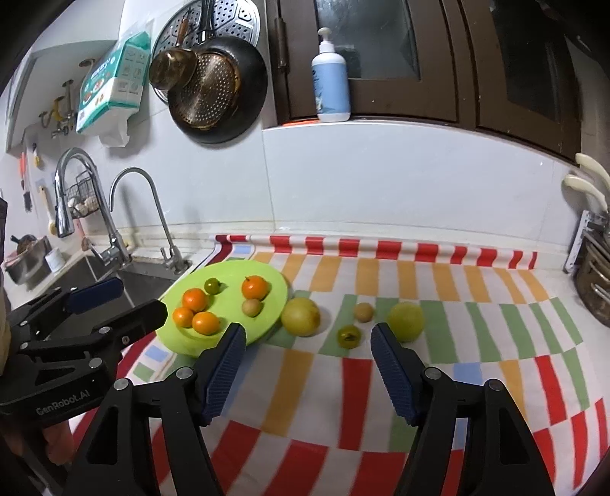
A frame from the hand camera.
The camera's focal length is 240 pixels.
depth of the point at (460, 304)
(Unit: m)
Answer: Approximately 0.308 m.
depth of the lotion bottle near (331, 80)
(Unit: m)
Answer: Approximately 0.307 m.
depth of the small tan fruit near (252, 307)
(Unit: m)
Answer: Approximately 0.319 m.
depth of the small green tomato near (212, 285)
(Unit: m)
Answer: Approximately 0.369 m.
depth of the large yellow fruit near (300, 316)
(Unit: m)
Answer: Approximately 0.276 m.
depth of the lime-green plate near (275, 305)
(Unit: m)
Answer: Approximately 0.328 m.
